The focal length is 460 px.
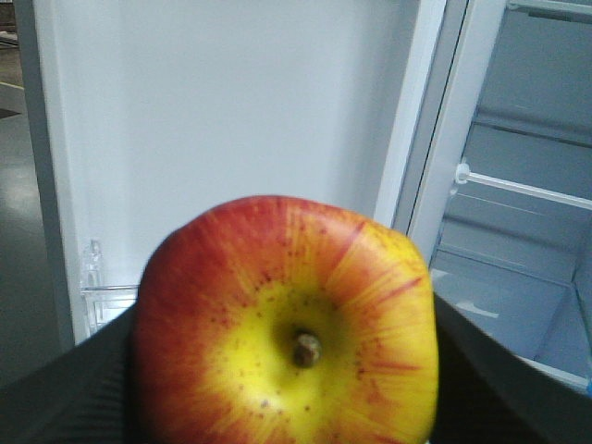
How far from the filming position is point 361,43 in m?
0.405

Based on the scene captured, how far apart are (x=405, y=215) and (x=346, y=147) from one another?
112 mm

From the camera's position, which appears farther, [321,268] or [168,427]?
[321,268]

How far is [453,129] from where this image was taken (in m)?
0.511

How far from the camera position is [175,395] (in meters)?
0.070

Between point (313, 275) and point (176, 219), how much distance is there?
1.307 feet

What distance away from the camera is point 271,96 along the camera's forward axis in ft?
1.376

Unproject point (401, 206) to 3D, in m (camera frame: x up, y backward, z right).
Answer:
(0.000, -0.493, 0.113)

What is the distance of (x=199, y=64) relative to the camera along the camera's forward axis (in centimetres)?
39.5

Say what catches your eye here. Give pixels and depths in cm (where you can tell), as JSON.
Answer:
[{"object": "apple", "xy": [288, 324], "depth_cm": 8.9}, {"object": "door", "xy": [223, 111], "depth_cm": 41.9}, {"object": "fridge", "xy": [518, 278]}]

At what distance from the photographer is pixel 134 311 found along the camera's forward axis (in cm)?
9.5

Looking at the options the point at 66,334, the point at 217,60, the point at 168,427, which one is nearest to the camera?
the point at 168,427

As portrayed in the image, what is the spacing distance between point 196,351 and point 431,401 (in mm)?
41

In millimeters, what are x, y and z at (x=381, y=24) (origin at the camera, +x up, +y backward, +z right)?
(157, -397, 73)

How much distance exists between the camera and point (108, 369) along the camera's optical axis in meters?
0.079

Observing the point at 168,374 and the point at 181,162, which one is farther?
the point at 181,162

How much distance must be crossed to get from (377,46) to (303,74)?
0.069 meters

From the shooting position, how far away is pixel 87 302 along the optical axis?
448 mm
